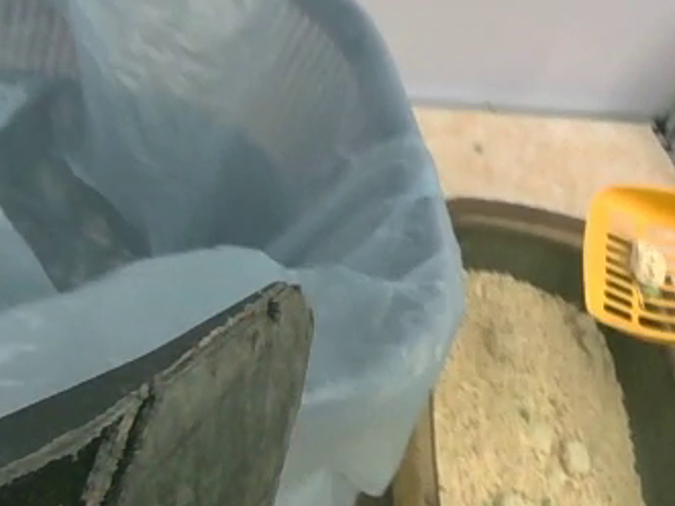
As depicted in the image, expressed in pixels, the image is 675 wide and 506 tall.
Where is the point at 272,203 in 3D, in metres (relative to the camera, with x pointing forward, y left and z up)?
(0.447, 0.029, 0.025)

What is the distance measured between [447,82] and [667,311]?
1.524ft

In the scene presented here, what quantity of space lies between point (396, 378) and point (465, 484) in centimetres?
33.9

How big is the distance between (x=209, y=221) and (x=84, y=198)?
0.172ft

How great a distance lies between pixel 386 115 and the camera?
14.56 inches

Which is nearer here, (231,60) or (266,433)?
(266,433)

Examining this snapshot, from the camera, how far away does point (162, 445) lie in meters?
0.105

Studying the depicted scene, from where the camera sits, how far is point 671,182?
948 mm

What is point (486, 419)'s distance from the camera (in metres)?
0.634

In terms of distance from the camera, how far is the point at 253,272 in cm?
32.2

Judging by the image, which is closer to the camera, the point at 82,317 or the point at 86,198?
the point at 82,317

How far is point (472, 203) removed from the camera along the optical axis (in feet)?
2.081

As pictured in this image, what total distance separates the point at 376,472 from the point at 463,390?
32.2 centimetres

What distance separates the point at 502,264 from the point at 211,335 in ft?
2.013

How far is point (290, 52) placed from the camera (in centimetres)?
41.1

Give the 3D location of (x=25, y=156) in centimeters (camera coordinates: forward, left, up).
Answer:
(41.6, 12.8, 4.2)

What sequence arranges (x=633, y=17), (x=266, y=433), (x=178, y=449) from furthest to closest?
(x=633, y=17) → (x=266, y=433) → (x=178, y=449)

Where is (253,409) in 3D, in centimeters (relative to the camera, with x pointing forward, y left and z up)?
(13.1, 1.1, -2.2)

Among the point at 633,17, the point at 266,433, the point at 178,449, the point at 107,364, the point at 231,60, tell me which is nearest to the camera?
the point at 178,449

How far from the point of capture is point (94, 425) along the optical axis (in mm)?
96

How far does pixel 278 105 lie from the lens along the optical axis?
1.385 ft

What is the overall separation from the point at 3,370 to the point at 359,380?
0.092m

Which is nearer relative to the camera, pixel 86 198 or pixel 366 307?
pixel 366 307
